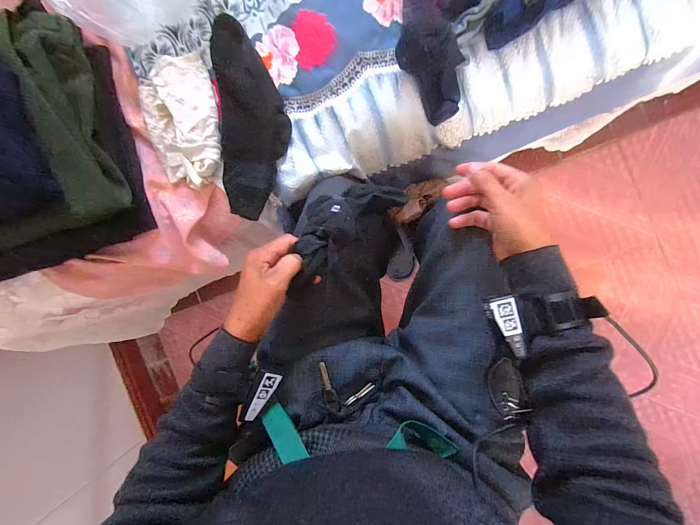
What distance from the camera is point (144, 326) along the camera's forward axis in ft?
2.886

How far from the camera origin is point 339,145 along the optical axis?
0.497 metres

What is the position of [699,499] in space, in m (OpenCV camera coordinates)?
(1.007, 0.683, 0.939)

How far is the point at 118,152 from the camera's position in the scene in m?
0.480

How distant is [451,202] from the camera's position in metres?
0.415

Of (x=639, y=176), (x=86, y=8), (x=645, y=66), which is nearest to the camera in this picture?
(x=86, y=8)

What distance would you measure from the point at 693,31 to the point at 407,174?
445 millimetres

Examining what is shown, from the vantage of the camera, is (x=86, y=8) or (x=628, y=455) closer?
(x=628, y=455)

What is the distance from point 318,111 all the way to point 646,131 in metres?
0.947

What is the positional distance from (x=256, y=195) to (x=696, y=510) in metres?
1.470

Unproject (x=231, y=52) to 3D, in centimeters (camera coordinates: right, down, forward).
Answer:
(-17.2, -30.5, 47.5)

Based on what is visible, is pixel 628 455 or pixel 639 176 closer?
pixel 628 455

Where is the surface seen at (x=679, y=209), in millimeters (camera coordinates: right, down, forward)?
(915, -148, 905)

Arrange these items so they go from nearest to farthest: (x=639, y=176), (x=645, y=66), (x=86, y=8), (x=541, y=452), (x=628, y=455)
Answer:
(x=628, y=455) → (x=541, y=452) → (x=86, y=8) → (x=645, y=66) → (x=639, y=176)

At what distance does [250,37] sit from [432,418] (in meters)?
0.600

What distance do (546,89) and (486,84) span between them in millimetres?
96

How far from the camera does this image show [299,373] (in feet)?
1.409

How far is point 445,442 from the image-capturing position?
39.6cm

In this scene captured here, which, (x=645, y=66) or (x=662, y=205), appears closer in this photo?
(x=645, y=66)

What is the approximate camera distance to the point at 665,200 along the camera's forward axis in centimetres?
90.5

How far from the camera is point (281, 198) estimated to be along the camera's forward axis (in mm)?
521

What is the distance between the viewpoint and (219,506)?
321mm

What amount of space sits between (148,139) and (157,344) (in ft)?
2.591
